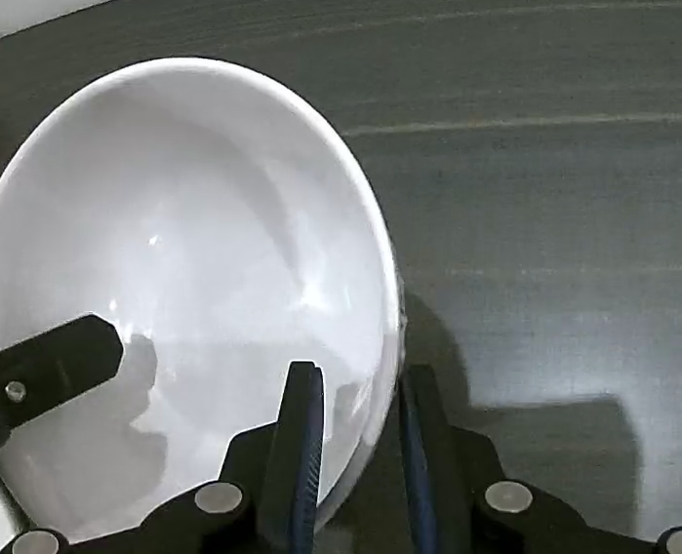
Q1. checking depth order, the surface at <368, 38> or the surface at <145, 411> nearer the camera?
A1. The surface at <145, 411>

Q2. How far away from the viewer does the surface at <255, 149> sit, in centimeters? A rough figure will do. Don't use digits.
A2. Fifteen centimetres

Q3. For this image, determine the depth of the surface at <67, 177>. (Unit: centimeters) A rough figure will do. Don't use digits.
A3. Sixteen centimetres

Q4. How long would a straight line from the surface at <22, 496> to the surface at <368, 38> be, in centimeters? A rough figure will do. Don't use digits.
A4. Thirty-one centimetres

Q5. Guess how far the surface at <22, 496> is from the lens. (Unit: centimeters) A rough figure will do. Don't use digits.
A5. Fifteen centimetres

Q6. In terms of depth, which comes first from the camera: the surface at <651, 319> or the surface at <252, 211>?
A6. The surface at <252, 211>

